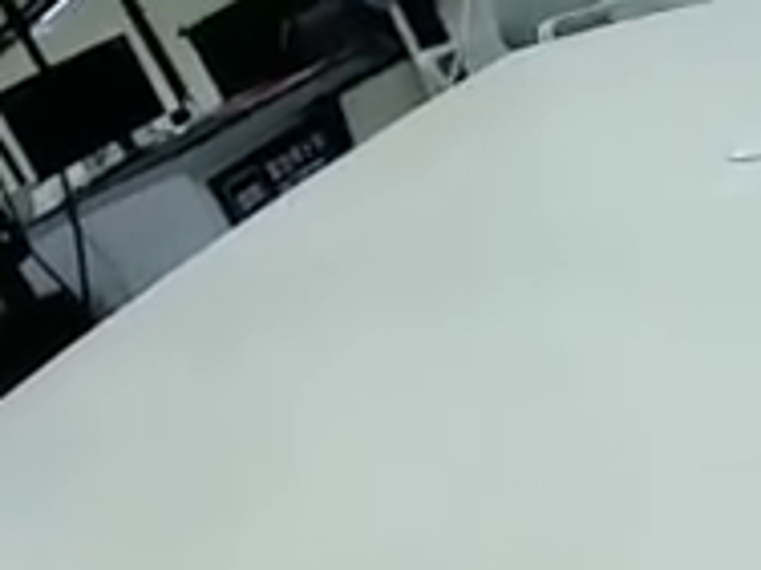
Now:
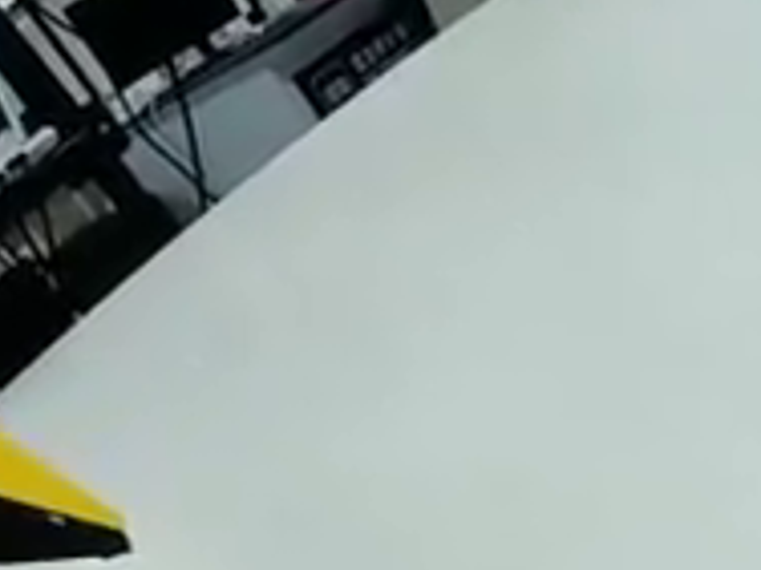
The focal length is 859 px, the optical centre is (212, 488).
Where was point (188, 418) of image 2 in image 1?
[30, 547]
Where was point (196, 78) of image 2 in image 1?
[116, 175]
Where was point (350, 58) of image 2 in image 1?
[265, 165]
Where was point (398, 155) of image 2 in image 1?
[262, 295]
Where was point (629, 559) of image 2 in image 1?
out of view
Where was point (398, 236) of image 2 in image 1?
[240, 384]
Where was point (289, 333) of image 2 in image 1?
[128, 473]
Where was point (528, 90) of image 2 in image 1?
[390, 237]
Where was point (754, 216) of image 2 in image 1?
[545, 393]
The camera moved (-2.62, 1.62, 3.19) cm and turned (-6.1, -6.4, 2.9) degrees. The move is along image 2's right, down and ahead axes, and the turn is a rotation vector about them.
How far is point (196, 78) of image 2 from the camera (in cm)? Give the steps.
Match in image 1: (116, 175)
Lens distortion: too large to triangulate
Depth by eye ≈ 202.9 cm
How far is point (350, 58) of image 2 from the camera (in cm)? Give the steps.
Match in image 1: (265, 165)
Lens distortion: too large to triangulate
Depth by eye ≈ 186.5 cm
